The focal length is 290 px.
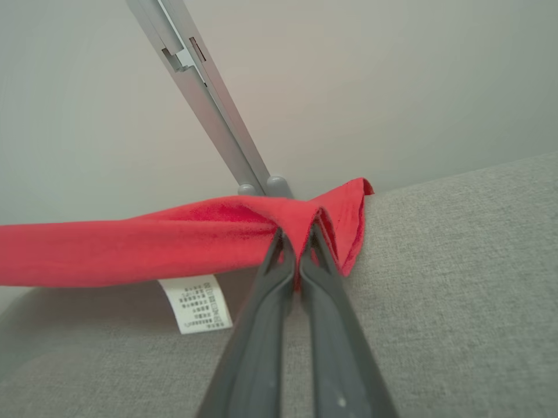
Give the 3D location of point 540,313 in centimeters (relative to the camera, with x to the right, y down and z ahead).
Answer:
(12.4, 5.0, 12.8)

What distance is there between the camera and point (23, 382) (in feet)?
0.745

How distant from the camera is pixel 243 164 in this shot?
0.550m

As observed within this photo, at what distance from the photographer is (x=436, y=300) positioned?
0.153m

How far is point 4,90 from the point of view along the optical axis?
0.495m

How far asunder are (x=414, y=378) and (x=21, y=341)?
34.8 cm

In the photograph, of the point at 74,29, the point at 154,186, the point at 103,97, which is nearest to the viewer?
the point at 74,29

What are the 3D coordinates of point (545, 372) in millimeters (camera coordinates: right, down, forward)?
(111, 68, 112)

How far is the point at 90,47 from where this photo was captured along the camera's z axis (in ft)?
1.431

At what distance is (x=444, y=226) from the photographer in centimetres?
19.0

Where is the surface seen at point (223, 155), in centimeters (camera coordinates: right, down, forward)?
(-10.4, -10.0, 54.1)

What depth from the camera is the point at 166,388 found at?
0.173 metres

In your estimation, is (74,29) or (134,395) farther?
(74,29)

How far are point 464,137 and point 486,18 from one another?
0.174 meters

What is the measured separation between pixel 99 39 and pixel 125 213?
1.211ft

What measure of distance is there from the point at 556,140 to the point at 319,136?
387 mm

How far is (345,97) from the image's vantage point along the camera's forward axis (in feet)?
1.453

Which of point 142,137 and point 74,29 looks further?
point 142,137

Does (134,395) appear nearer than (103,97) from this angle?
Yes

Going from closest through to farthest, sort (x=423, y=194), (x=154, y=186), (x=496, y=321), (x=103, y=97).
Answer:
(x=496, y=321) < (x=423, y=194) < (x=103, y=97) < (x=154, y=186)

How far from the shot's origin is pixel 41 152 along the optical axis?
58.2 centimetres

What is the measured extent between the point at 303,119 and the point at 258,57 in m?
0.117

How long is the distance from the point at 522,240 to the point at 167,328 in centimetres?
23.9
